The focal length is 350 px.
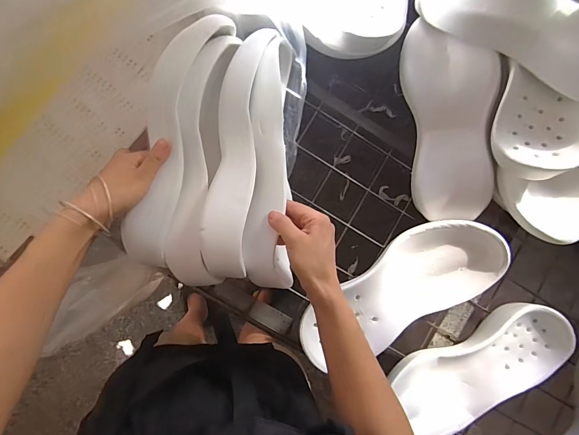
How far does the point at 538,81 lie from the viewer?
1.476 ft

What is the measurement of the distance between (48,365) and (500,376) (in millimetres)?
1385

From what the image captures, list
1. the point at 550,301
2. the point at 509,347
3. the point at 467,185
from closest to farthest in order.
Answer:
the point at 467,185 < the point at 509,347 < the point at 550,301

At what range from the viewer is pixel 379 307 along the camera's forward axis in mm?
503

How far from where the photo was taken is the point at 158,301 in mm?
1240

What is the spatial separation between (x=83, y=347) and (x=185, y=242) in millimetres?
1089

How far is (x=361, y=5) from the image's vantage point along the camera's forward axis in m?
0.482

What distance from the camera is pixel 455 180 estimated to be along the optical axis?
48.1 cm

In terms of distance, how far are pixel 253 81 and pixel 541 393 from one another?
693 mm

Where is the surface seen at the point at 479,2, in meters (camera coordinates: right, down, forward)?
(0.248, -0.281, 0.453)

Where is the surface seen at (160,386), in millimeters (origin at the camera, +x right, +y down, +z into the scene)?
(-159, 207, 424)

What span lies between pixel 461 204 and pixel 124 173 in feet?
1.431

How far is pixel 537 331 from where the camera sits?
1.725ft

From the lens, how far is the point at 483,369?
52.3 centimetres

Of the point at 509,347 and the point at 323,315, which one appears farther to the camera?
the point at 509,347

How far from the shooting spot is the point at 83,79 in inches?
18.19

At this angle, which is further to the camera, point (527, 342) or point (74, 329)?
point (527, 342)

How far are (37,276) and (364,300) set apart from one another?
392 mm

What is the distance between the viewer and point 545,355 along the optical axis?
0.519 meters

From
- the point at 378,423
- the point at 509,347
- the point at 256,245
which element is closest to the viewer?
the point at 378,423

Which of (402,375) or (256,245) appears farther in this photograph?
(402,375)

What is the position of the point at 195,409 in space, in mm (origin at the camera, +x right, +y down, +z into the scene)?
(-108, 221, 398)

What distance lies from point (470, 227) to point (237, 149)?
0.338 metres
